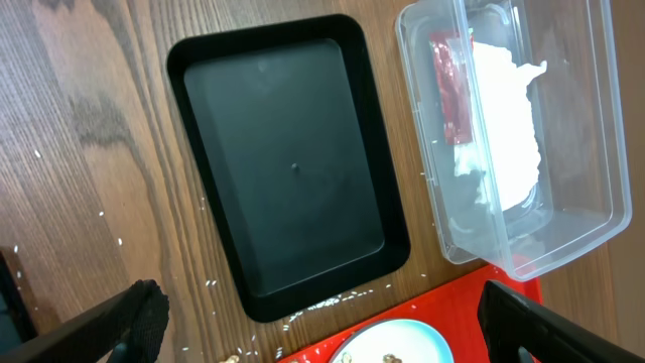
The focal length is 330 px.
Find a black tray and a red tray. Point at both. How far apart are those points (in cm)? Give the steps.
Black tray: pixel (272, 82), depth ≈ 33.8 cm
Red tray: pixel (444, 308), depth ≈ 42.6 cm
Difference across the image ≈ 34.1 cm
Depth difference = 42.6 − 33.8 = 8.8 cm
Total distance = √(difference across the image² + depth difference²) = √(34.1² + 8.8²) = 35.2 cm
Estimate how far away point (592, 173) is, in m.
0.39
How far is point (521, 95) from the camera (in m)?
0.42
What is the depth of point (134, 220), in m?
0.31
